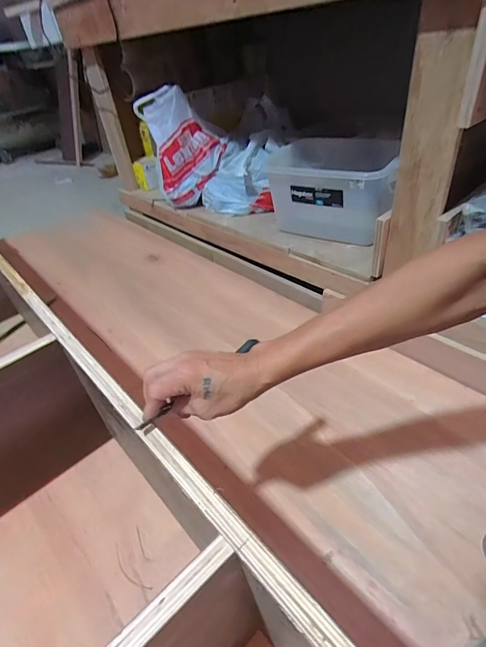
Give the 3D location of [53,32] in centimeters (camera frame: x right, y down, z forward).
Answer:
(-64.9, -99.7, 126.9)

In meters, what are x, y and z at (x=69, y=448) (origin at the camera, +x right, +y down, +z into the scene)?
(-0.309, 0.224, 0.662)

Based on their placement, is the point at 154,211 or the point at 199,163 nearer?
the point at 199,163

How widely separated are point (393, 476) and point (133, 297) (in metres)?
0.844

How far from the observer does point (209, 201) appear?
120.4cm

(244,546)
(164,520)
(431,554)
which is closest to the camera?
(244,546)

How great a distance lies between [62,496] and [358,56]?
1179 mm

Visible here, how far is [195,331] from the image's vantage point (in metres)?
0.946

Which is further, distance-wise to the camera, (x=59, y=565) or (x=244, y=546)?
(x=59, y=565)

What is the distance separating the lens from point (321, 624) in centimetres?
26.7

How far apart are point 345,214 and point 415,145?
0.909ft

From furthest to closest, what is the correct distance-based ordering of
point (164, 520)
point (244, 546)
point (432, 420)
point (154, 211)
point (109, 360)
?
1. point (154, 211)
2. point (109, 360)
3. point (432, 420)
4. point (164, 520)
5. point (244, 546)

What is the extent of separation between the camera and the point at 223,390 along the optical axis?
37.7cm

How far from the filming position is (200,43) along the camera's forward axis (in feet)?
4.197

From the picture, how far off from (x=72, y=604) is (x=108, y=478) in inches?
6.95

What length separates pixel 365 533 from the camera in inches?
21.67

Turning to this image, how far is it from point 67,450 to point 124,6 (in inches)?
41.64

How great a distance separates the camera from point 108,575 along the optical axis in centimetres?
54.4

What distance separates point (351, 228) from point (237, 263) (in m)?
0.373

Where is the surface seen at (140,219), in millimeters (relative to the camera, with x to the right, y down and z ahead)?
(-424, -431, 1529)

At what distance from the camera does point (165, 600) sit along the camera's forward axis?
289 mm

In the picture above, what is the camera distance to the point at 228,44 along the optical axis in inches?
47.94

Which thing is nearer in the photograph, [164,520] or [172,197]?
[164,520]
